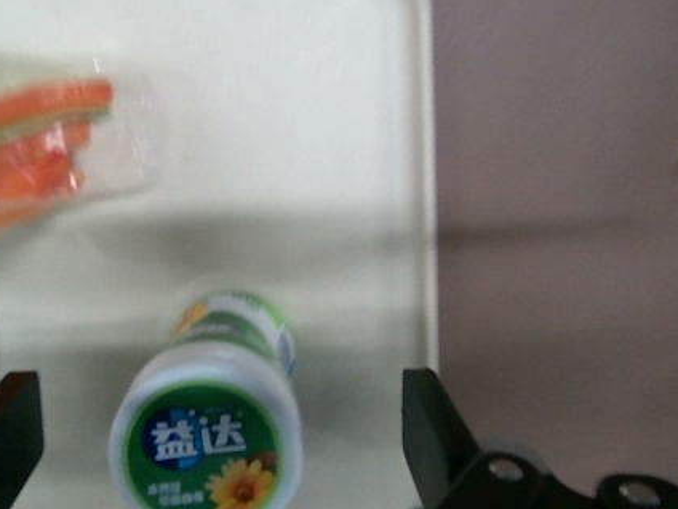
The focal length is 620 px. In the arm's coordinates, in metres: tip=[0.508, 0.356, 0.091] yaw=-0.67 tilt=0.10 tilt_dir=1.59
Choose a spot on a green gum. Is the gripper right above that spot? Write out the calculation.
Green gum: pixel (208, 428)
Going straight down, the gripper lands at: (234, 355)
Gap right in the image ~ -0.006 m
Gap up in the image ~ -0.019 m
Image right, in the arm's axes = (cos(yaw), sin(yaw)) = (cos(-0.67), sin(-0.67)) = (0.784, -0.621)
Image up, in the arm's axes = (-sin(yaw), cos(yaw)) = (0.621, 0.784)
Move = gap right * image right + gap up * image up = -0.006 * (0.784, -0.621) + (-0.019) * (0.621, 0.784) = (-0.017, -0.011) m
Target = tip + move = (0.508, 0.356) + (-0.017, -0.011) = (0.491, 0.345) m
Distance to move = sqrt((-0.017)**2 + (-0.011)**2) = 0.02025 m
Lined up (within 0.02 m)? 0.02025 >= 0.02, so no
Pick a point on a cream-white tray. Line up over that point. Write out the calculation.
Cream-white tray: pixel (275, 68)
Going straight down, the gripper lands at: (234, 355)
Gap right in the image ~ 0.009 m
Gap up in the image ~ 0.087 m
Image right, in the arm's axes = (cos(yaw), sin(yaw)) = (cos(-0.67), sin(-0.67)) = (0.784, -0.621)
Image up, in the arm's axes = (-sin(yaw), cos(yaw)) = (0.621, 0.784)
Move = gap right * image right + gap up * image up = 0.009 * (0.784, -0.621) + 0.087 * (0.621, 0.784) = (0.061, 0.063) m
Target = tip + move = (0.508, 0.356) + (0.061, 0.063) = (0.569, 0.419) m
Distance to move = sqrt(0.061**2 + 0.063**2) = 0.088 m
Lined up before the move (within 0.02 m)? 0.088 >= 0.02, so no
